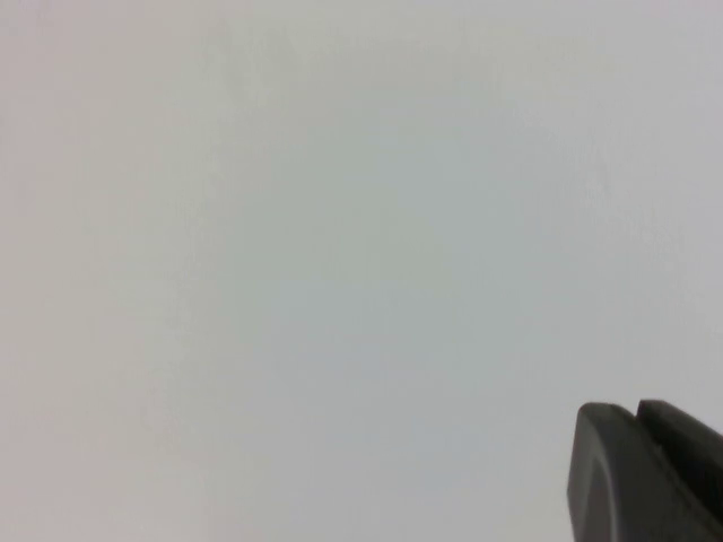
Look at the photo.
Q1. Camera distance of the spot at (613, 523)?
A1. It's 0.082m away.

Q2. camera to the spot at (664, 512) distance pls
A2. Somewhere near 0.080m.

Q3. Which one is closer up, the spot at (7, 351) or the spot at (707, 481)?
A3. The spot at (707, 481) is the nearer one.

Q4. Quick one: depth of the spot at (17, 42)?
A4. It's 0.368m away.

